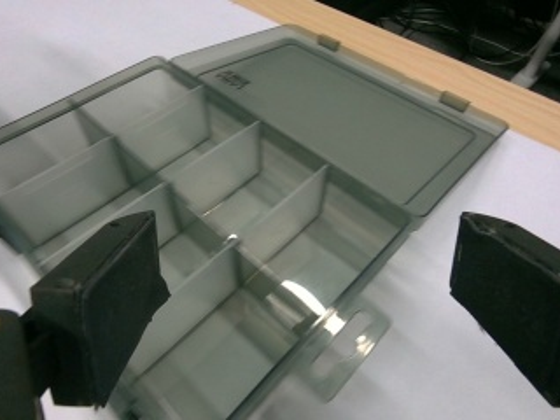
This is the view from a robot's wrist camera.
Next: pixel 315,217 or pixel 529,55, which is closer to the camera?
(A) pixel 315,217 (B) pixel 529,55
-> A
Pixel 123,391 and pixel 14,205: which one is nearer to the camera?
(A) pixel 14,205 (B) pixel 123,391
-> B
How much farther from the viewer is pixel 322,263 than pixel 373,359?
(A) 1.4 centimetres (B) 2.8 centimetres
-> B
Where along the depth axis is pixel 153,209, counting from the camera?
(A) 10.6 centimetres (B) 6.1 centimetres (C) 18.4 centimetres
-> C
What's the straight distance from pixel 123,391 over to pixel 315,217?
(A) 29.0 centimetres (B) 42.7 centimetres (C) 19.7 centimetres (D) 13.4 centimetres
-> D
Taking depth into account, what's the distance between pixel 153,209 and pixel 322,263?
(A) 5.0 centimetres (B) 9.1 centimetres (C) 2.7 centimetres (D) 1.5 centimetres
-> B
